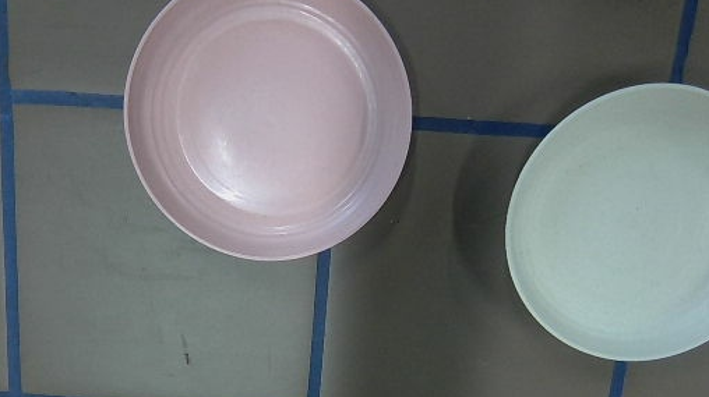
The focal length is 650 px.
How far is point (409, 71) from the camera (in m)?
0.46
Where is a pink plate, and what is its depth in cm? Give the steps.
Pixel: (270, 91)
Endpoints: (124, 112), (411, 112)
Span in the image = 411 - 124 = 287 px
True span ≈ 19.8 cm
Distance from the camera = focal length × true span / span in the image = 650 × 19.8 / 287 = 44.8 cm
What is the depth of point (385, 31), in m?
0.44
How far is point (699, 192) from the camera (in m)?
0.47
